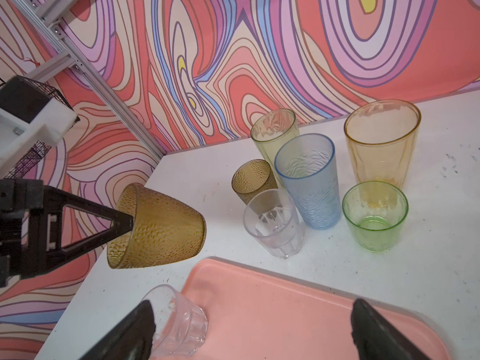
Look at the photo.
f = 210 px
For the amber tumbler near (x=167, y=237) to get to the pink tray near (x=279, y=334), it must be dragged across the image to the right.
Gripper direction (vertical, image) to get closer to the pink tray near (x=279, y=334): down.
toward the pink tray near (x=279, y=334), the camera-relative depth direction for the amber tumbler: farther
